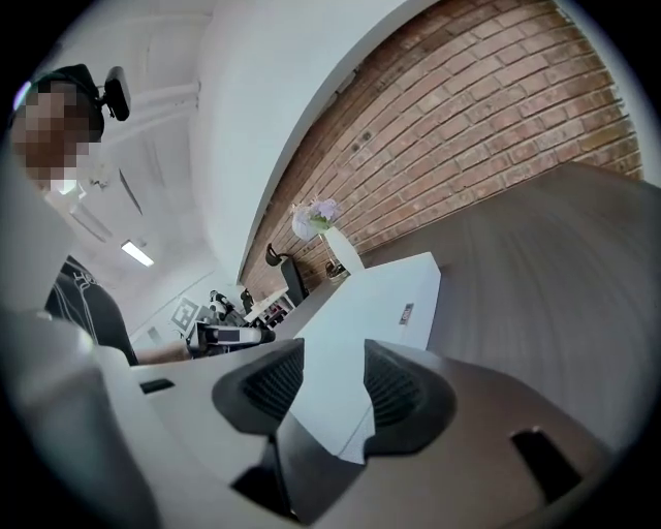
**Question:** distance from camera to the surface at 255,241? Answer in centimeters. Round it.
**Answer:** Estimated at 176 centimeters.

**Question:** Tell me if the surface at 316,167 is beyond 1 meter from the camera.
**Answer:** No.

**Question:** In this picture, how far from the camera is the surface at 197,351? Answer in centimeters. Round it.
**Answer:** 19 centimeters, roughly.

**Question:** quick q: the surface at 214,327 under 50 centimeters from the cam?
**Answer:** Yes.

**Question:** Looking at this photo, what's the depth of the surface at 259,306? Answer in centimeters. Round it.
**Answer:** 161 centimeters from the camera.

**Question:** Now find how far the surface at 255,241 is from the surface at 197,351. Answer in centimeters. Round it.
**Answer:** That's roughly 177 centimeters.

